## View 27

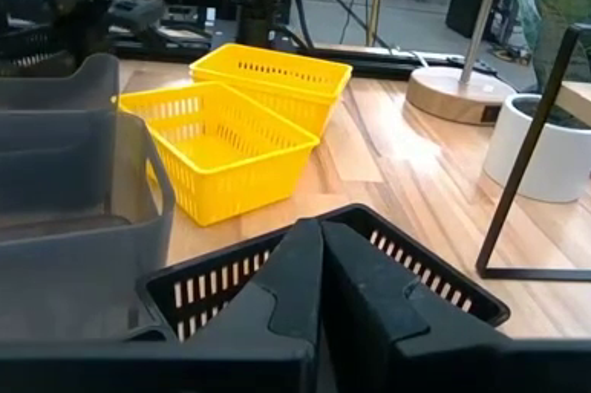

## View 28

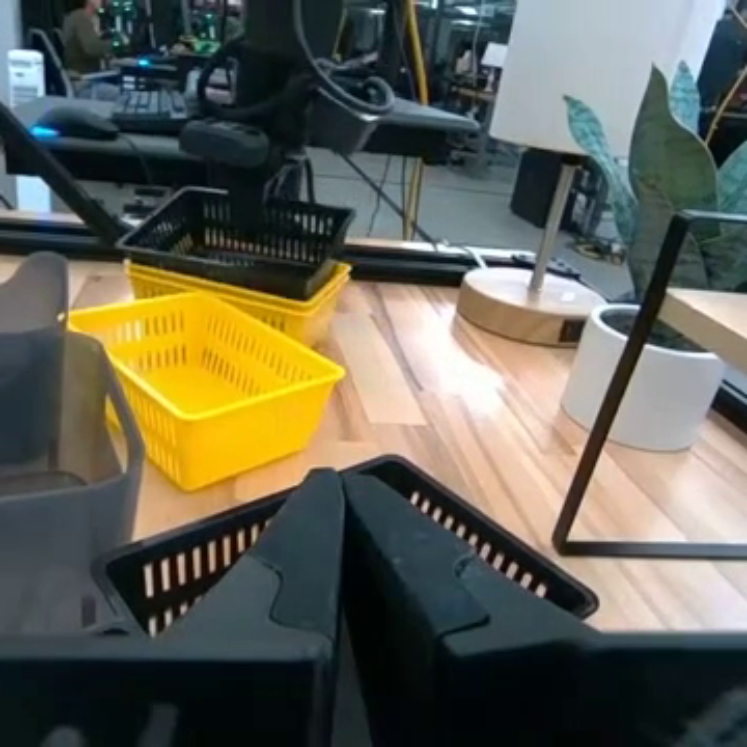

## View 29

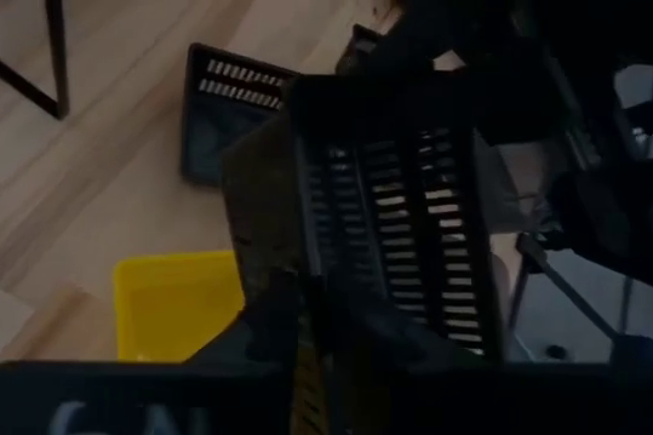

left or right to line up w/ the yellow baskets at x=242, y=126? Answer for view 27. Left.
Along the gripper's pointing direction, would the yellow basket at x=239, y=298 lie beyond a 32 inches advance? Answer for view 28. No.
